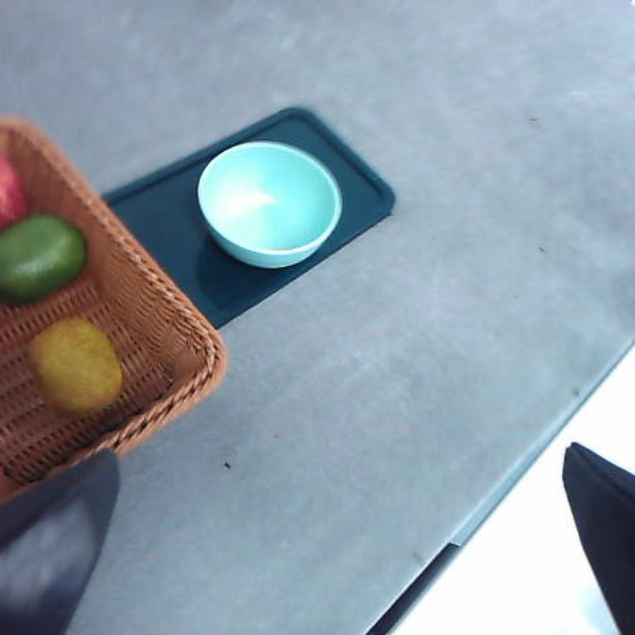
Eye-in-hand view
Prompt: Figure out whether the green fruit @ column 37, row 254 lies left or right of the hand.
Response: The answer is left.

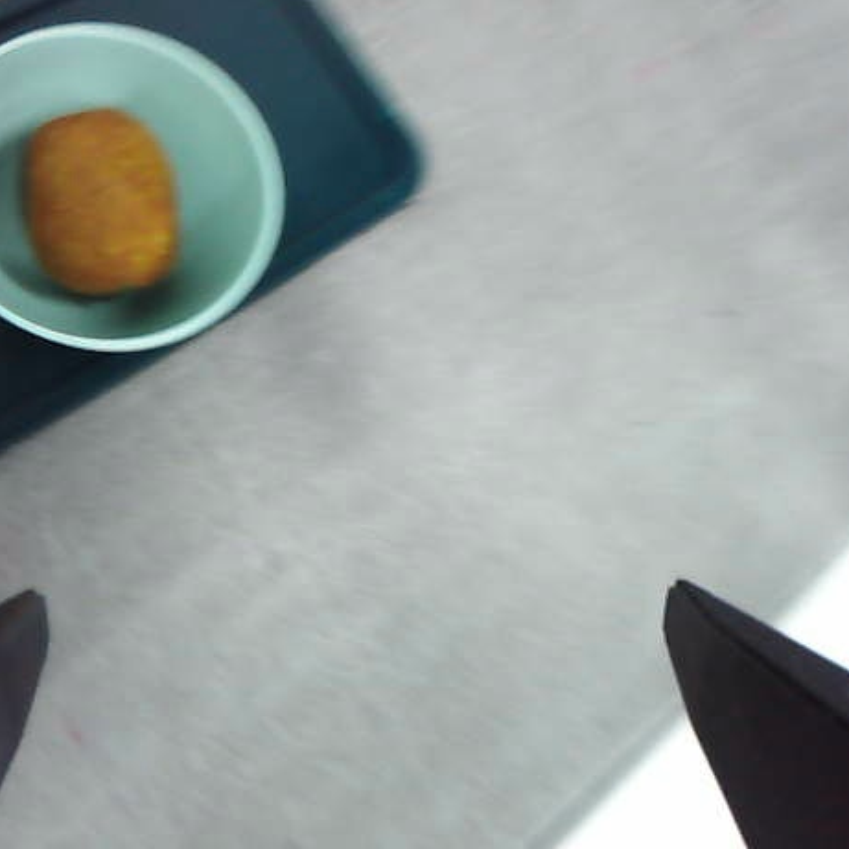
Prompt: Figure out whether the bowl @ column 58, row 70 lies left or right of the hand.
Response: The answer is left.

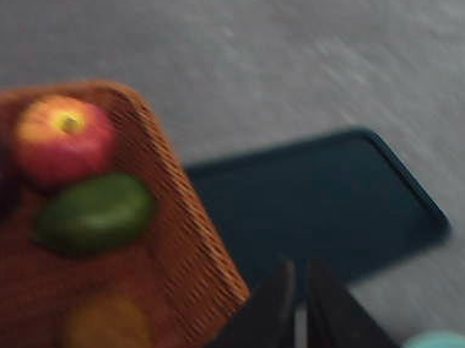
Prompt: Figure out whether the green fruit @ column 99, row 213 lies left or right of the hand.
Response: The answer is left.

